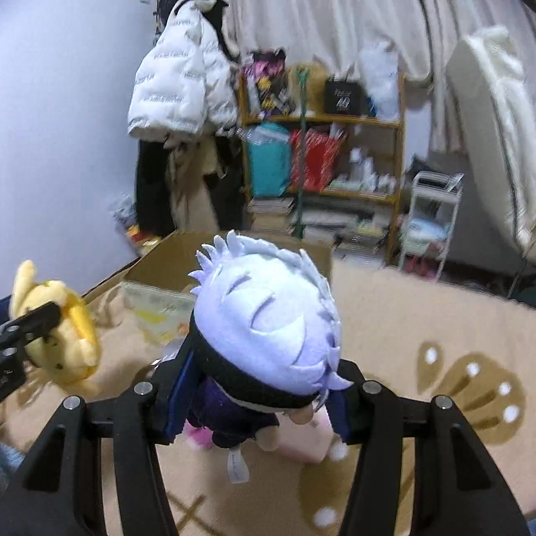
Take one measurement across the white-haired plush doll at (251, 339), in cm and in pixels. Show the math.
True span ≈ 5.5 cm
Endpoints: (194, 339), (340, 341)
Span in pixels = √((340 − 194)² + (341 − 339)²) = 146 px
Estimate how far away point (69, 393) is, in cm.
14.1
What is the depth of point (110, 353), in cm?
32.2
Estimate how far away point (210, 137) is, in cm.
104.4
